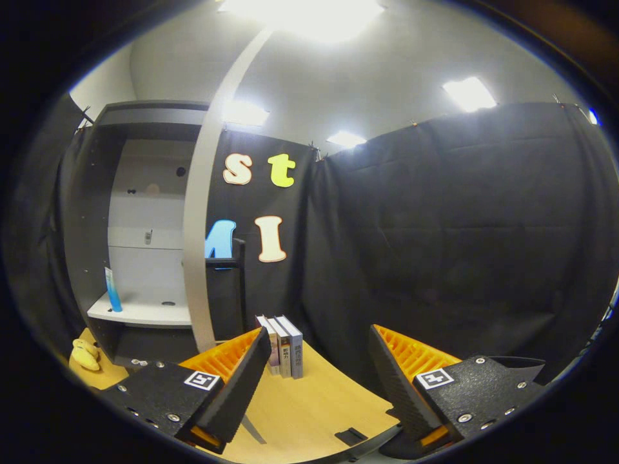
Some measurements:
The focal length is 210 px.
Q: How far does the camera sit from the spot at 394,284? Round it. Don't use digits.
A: Eighty-eight centimetres
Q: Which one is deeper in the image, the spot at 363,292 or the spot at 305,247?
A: The spot at 305,247
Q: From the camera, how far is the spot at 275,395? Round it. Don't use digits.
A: Forty-one centimetres
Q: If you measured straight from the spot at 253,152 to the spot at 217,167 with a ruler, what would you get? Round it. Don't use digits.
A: Twenty-eight centimetres
